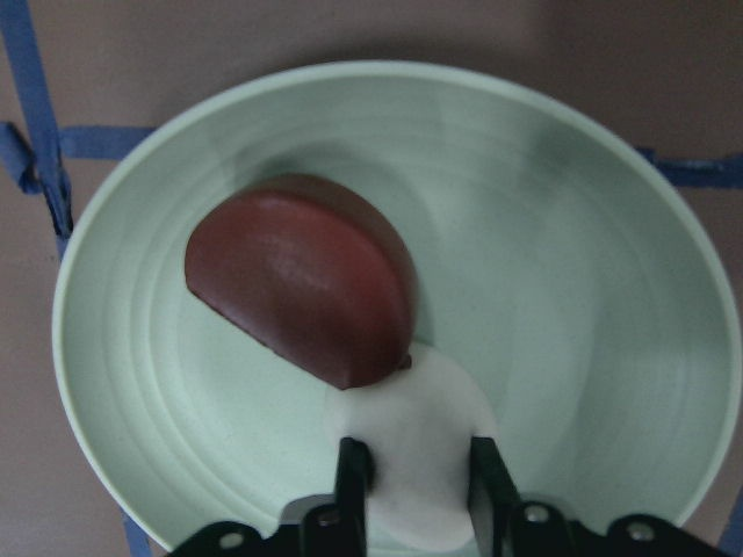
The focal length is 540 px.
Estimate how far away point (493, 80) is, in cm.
11.7
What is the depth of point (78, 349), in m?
0.16
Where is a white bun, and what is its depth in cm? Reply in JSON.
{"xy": [418, 429], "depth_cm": 15.1}
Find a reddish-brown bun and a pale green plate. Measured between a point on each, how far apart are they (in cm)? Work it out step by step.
Reddish-brown bun: at (308, 291), depth ≈ 12.9 cm
Pale green plate: at (558, 231), depth ≈ 15.1 cm
Difference in the image plane ≈ 7.0 cm
Depth difference = 15.1 - 12.9 = 2.2 cm
Distance = √(difference in the image plane² + depth difference²) = √(7.0² + 2.2²) = 7.3 cm
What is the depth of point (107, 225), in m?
0.14
